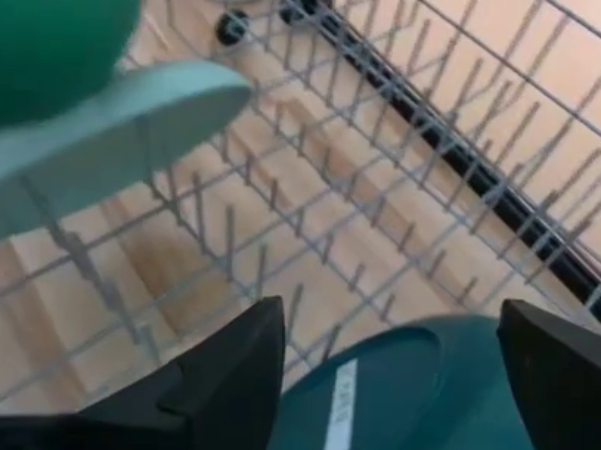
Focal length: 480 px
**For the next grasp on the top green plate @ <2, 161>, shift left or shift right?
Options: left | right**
left

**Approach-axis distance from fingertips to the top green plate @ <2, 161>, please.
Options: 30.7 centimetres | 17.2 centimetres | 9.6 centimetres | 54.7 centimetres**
9.6 centimetres

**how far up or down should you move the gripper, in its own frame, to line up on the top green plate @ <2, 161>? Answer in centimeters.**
up by 1.8 centimetres

